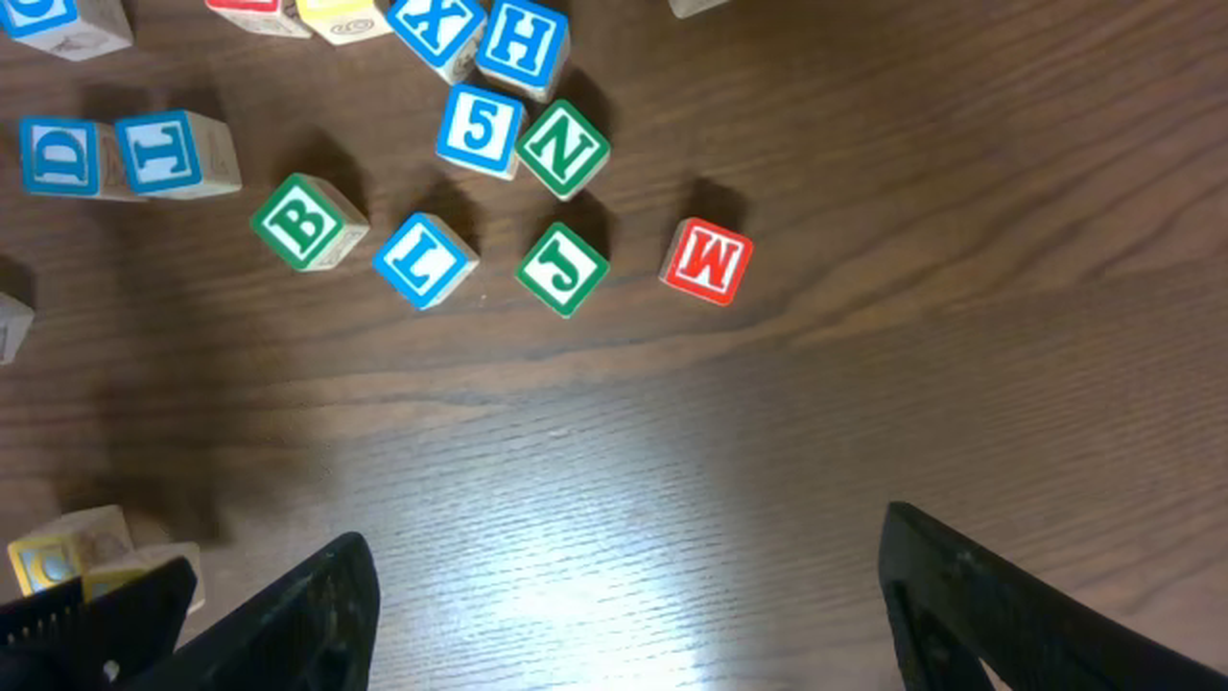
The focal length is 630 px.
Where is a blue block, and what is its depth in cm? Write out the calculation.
Position in the image: (425, 260)
Opposite edges: (396, 289), (453, 232)
Apparent size = sqrt((453 - 396)^2 + (289 - 232)^2) = 81 px
Actual size ≈ 3.4 cm
Distance from the camera = focal length * actual size / apparent size = 630 * 3.4 / 81 = 26.4 cm
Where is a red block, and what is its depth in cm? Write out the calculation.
Position in the image: (710, 250)
Opposite edges: (672, 247), (742, 275)
Apparent size = sqrt((742 - 672)^2 + (275 - 247)^2) = 75 px
Actual size ≈ 3.2 cm
Distance from the camera = focal length * actual size / apparent size = 630 * 3.2 / 75 = 26.9 cm
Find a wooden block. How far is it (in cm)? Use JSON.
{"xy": [309, 221], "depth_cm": 25.9}
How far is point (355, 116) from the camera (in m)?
0.281
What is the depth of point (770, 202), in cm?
29.1
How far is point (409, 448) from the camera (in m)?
0.305
